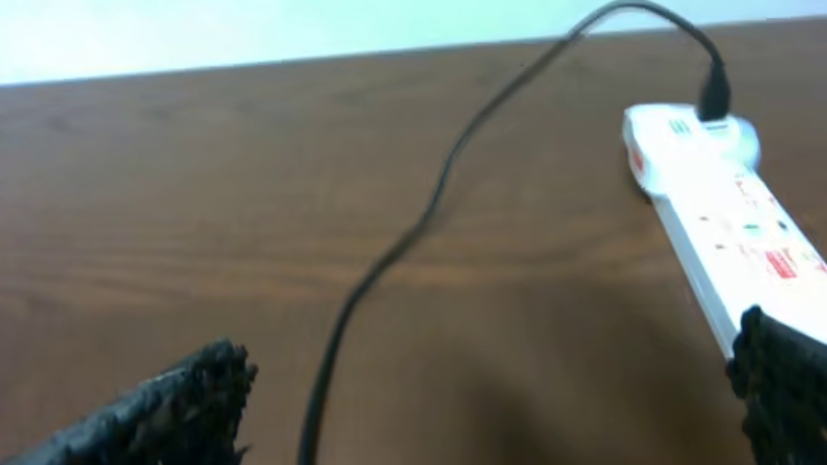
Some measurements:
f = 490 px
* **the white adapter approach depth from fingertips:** 14.0 cm
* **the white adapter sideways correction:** right by 14.3 cm
